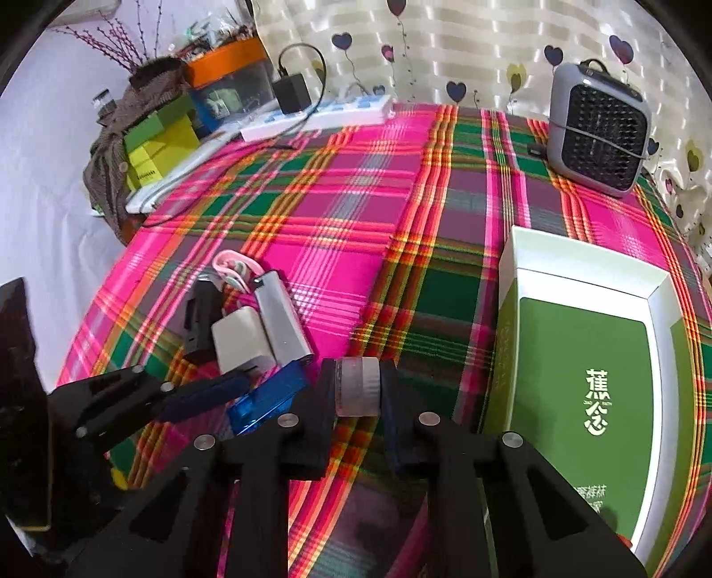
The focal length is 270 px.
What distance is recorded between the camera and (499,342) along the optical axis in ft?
0.430

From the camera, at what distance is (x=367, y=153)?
0.278 metres

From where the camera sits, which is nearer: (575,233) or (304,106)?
(575,233)

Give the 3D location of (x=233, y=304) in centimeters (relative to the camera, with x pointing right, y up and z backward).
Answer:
(-9.2, -0.5, -19.5)

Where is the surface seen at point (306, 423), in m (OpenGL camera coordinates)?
(-0.015, -0.039, -0.078)

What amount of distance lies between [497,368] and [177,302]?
25.2 centimetres

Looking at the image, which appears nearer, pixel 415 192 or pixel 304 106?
pixel 415 192

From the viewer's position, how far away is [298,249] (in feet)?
0.696

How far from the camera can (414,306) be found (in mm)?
165

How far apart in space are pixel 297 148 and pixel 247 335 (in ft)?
0.933

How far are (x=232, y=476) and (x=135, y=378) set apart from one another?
105mm

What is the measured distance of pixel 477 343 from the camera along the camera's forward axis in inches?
5.65

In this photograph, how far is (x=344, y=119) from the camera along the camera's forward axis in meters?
0.332

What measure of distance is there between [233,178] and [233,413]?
31.3cm

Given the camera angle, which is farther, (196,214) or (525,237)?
(196,214)

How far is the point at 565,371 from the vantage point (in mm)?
117

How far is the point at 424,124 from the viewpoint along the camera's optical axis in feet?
1.001

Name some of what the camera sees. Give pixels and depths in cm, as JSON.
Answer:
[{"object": "small translucent cap", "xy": [357, 388], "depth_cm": 10.7}]
